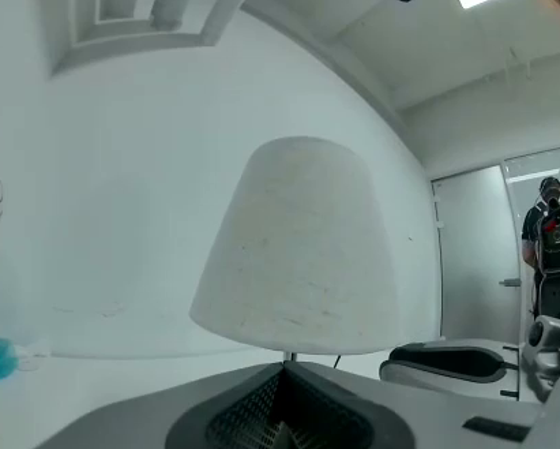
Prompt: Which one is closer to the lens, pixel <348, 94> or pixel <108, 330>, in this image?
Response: pixel <108, 330>

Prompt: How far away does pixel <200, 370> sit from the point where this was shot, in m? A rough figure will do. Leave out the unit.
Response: 0.5

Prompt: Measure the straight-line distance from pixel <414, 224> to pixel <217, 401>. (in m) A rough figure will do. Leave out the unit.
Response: 1.9

